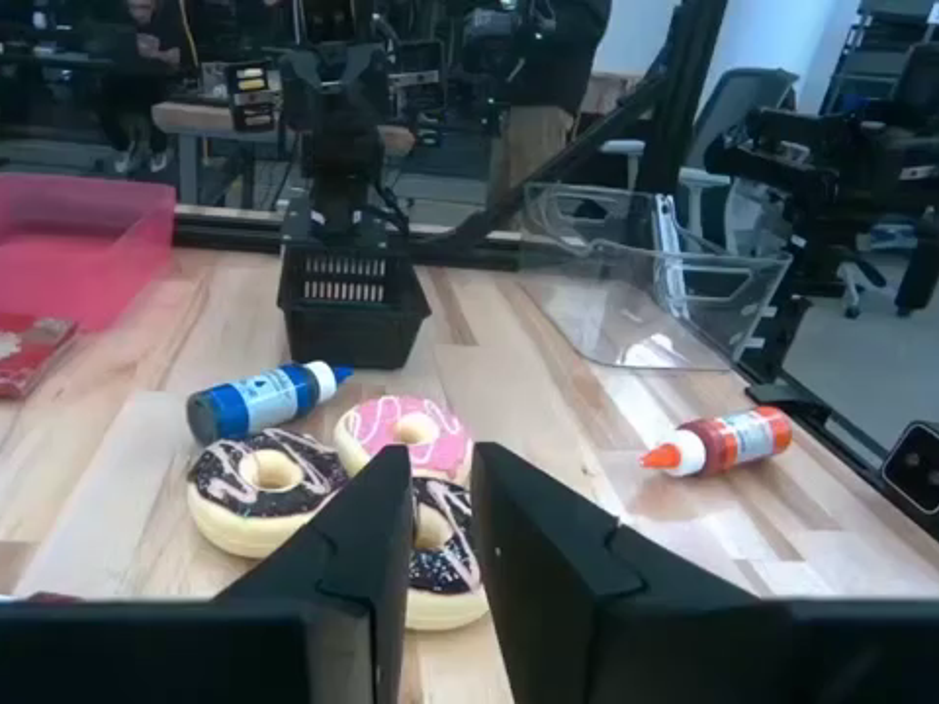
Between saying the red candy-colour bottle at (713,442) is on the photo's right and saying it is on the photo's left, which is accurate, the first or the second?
The first

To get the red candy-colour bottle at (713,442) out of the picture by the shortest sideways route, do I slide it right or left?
Right

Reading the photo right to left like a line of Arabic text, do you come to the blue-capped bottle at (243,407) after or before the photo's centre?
After

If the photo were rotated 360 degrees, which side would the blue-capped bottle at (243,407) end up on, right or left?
Left

